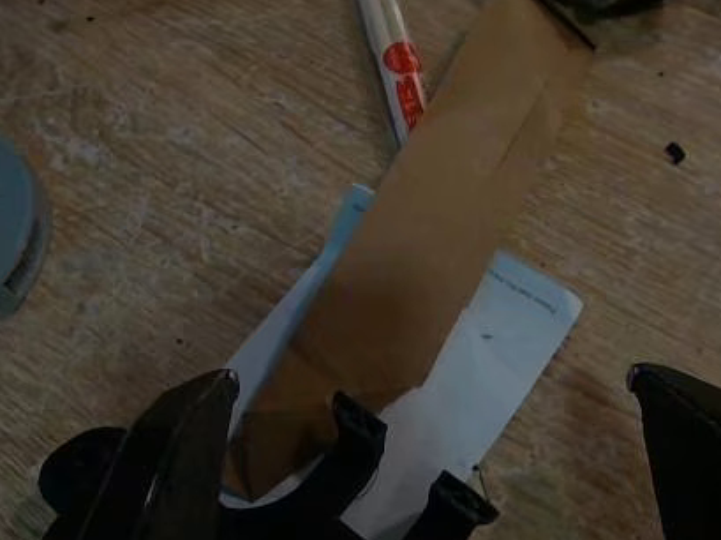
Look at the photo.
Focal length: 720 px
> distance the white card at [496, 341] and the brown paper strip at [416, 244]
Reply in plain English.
The distance separating the white card at [496, 341] and the brown paper strip at [416, 244] is roughly 2.4 centimeters.
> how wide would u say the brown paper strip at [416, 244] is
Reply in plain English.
A gripper closing on the brown paper strip at [416, 244] needs an opening of about 2.6 centimeters.
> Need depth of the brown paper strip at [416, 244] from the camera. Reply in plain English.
The depth of the brown paper strip at [416, 244] is 13.9 centimeters.
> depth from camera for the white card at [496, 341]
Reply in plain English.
The estimated depth of the white card at [496, 341] from the camera is 13.4 centimeters.
